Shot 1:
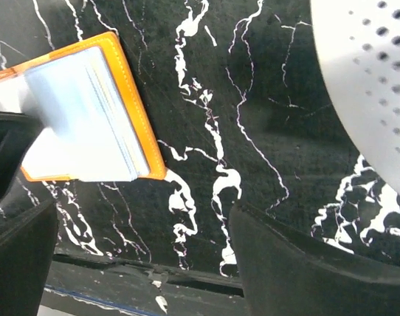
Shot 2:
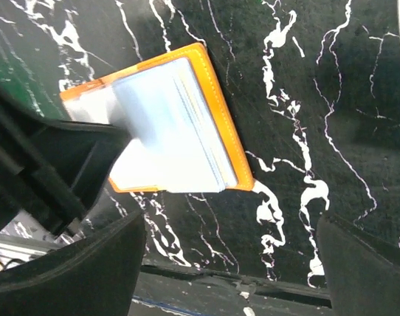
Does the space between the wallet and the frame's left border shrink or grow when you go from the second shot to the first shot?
Shrink
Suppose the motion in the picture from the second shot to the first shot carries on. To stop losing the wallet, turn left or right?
Left
